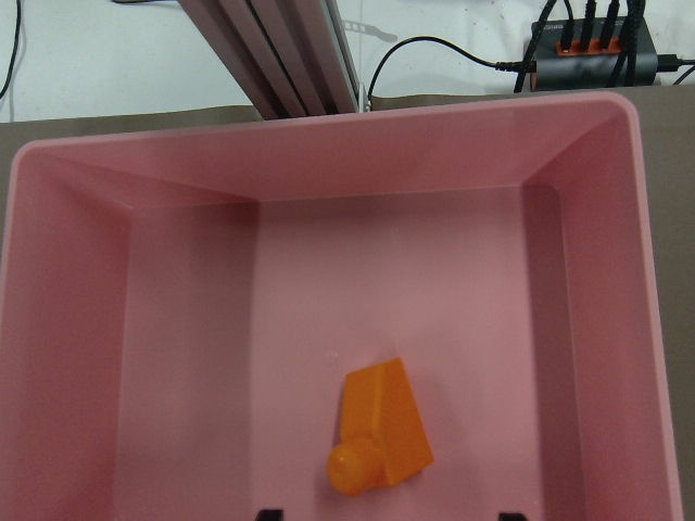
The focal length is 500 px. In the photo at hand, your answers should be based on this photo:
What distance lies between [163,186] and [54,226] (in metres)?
0.07

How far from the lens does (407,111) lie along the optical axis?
0.25 m

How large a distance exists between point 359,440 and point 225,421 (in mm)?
103

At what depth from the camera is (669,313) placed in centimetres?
30.1

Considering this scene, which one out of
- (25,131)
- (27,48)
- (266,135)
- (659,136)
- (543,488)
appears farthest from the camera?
(27,48)

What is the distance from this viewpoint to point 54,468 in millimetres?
293

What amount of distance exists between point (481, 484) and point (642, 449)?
0.354ft

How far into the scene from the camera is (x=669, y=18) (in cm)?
44.0

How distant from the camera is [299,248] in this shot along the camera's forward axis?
34.6 cm

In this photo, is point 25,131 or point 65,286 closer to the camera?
point 65,286

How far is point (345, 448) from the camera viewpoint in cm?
27.2

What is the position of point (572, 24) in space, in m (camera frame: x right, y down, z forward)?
(0.182, -0.191, 0.407)

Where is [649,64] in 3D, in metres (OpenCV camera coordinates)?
(0.243, -0.157, 0.403)

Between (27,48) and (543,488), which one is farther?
(27,48)

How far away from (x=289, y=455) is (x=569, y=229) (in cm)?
22.8

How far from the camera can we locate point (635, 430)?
8.90 inches

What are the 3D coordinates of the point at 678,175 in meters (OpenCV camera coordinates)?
(0.207, -0.053, 0.314)

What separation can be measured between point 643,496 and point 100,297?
328 mm

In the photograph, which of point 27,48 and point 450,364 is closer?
point 450,364

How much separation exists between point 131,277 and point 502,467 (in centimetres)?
28.0

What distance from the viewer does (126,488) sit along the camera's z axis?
33.7 cm

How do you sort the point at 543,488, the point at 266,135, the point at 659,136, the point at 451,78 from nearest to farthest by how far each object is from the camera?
the point at 266,135, the point at 543,488, the point at 659,136, the point at 451,78

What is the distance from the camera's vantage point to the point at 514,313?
316 millimetres
